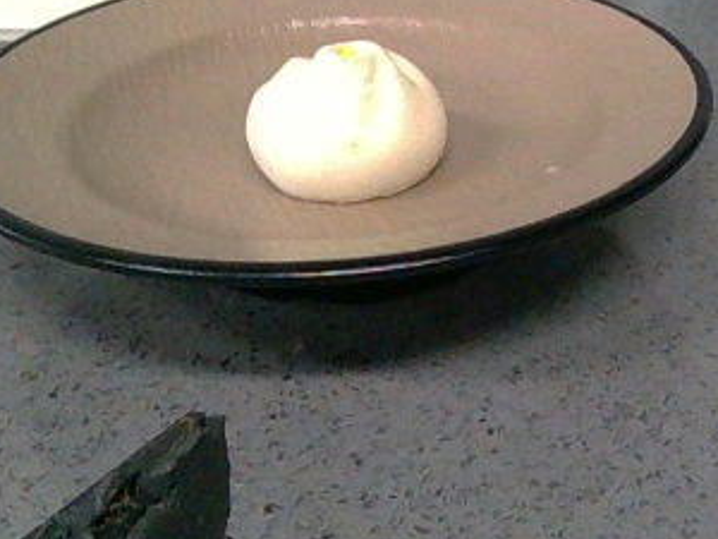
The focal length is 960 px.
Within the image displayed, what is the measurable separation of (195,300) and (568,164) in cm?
11.4

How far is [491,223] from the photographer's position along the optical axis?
0.219 metres

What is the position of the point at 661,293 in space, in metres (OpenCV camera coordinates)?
(0.087, 0.007, 0.267)

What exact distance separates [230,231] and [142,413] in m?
0.062

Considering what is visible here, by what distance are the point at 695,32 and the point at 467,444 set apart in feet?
1.020

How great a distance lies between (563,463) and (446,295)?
0.074 meters

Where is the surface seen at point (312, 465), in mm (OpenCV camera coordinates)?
(-10, 44, 223)

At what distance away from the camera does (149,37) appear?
0.343 meters

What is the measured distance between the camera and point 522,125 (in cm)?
31.2

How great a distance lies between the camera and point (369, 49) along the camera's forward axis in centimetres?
27.5

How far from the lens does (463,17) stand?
0.358 m

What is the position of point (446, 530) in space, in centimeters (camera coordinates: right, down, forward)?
(1.9, 5.5, 20.2)

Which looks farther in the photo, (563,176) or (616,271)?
(616,271)

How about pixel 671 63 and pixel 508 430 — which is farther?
pixel 671 63

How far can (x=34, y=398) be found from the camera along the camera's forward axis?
0.830 ft

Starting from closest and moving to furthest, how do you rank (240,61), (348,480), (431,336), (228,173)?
1. (348,480)
2. (431,336)
3. (228,173)
4. (240,61)

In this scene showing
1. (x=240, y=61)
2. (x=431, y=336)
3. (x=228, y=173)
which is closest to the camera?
(x=431, y=336)

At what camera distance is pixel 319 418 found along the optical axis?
0.236 meters

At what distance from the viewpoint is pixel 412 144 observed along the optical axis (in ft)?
0.887

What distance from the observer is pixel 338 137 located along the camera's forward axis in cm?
26.1

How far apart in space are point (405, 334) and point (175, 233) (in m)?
0.067

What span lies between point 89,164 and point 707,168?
20.5cm

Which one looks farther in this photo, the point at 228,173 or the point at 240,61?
the point at 240,61
